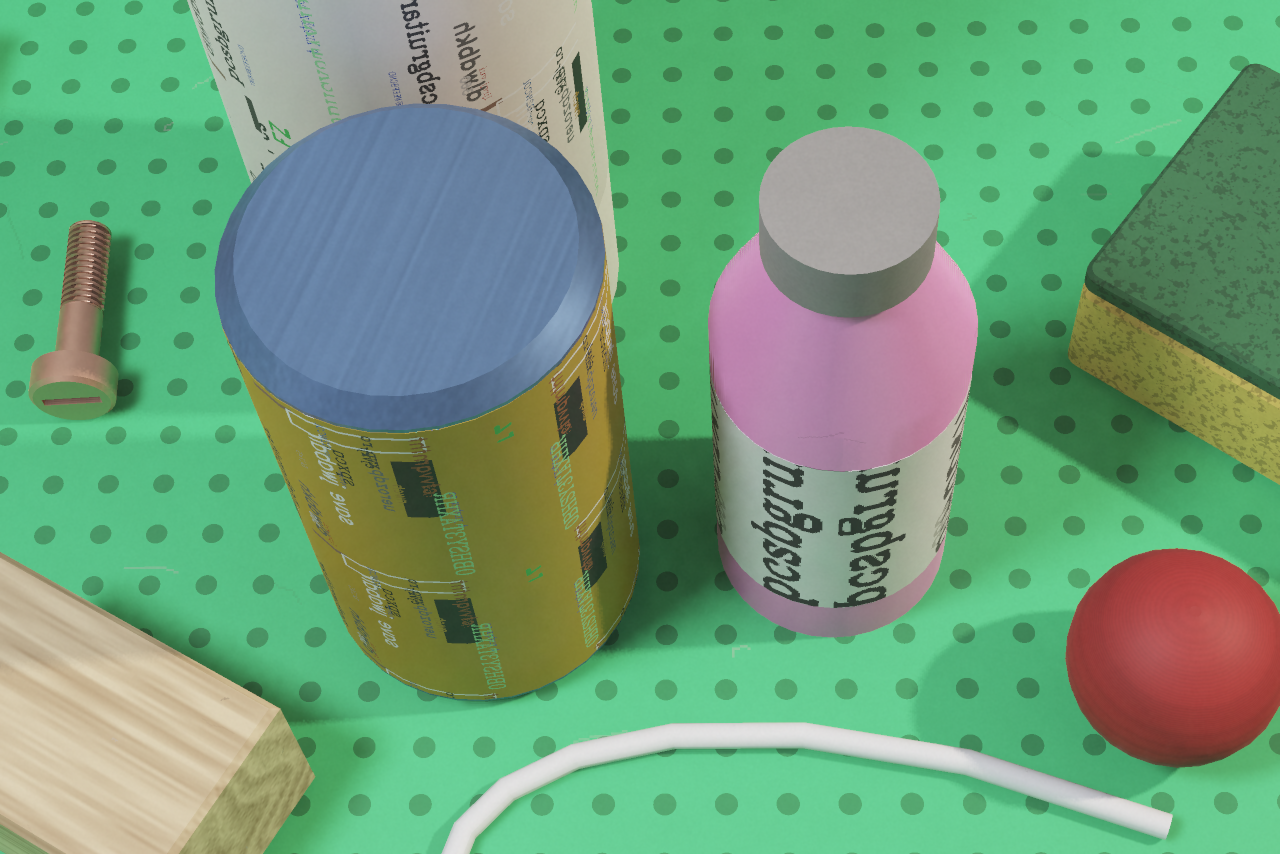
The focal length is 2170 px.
| range the ball at x=1176, y=657 to the bolt at x=79, y=332 | 248 mm |
| point x=1104, y=543 → the can at x=441, y=391 length | 177 mm |
| closer to camera (the bolt at x=79, y=332 vs the bottle at x=839, y=387) | the bottle |
| which farther the can at x=441, y=391 vs the ball at x=1176, y=657 | the ball |
